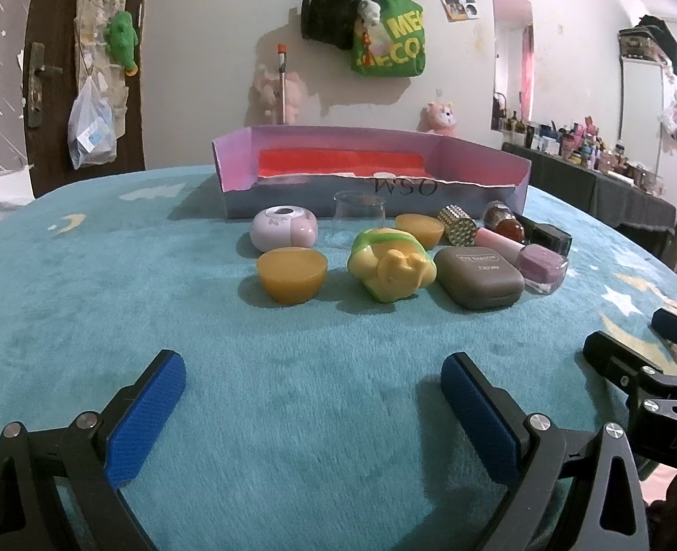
Question: Say whether the point at (275, 357) sits closer to the lens than the point at (277, 93) does. Reply YES or NO.
Answer: YES

Question: Find the real distance, not the image one, between the point at (277, 93) and the point at (505, 327). (in inches) A rough figure will do.
Answer: 50 inches

Question: Between the point at (275, 357) and the point at (161, 495), how far is it (inches)? A rough figure will do.
Answer: 3 inches

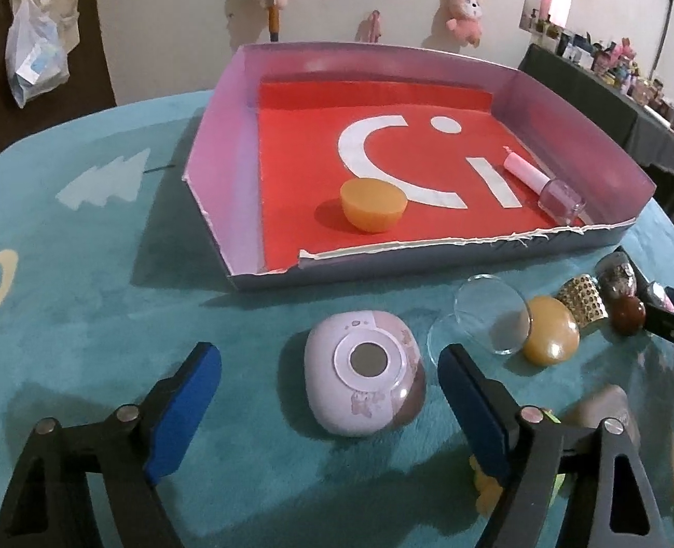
Question: Say whether the point at (515, 188) sits closer to the lens than the point at (73, 274) does. Reply YES or NO.
Answer: NO

Question: Find the real distance, not the image one, between the point at (515, 188) and the point at (339, 285). (in inches) A rough figure will do.
Answer: 7 inches

Question: Between the point at (434, 214) and the point at (114, 216), how far is it (inches)? A rough figure will do.
Answer: 8 inches

